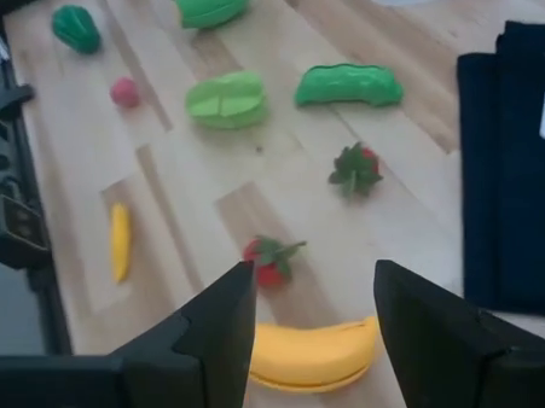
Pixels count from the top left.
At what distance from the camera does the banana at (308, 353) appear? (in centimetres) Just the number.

22.3

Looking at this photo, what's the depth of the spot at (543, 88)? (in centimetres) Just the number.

30.4

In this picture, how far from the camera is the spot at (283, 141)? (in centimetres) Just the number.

34.6

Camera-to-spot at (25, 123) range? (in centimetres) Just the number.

43.8

